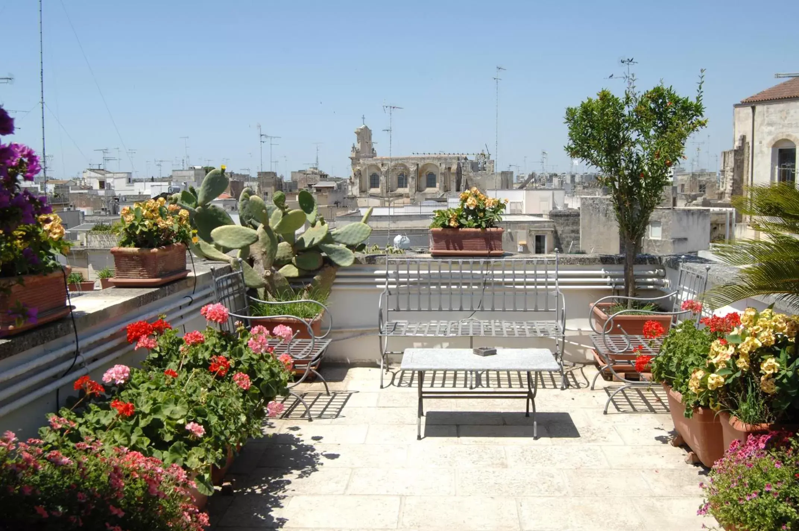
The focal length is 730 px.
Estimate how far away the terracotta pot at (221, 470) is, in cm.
380.1
